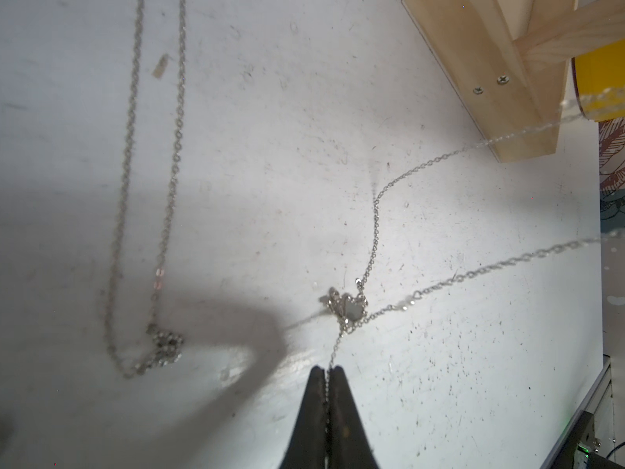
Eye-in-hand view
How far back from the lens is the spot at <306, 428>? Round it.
roughly 7cm
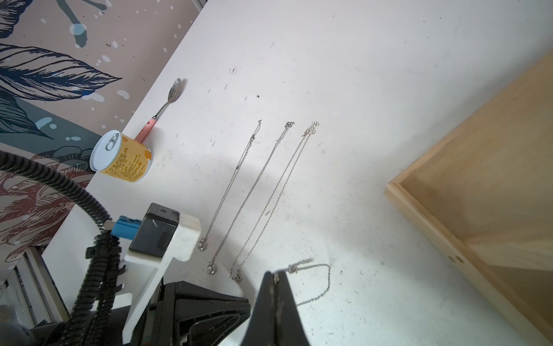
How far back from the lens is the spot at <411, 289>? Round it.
roughly 18cm
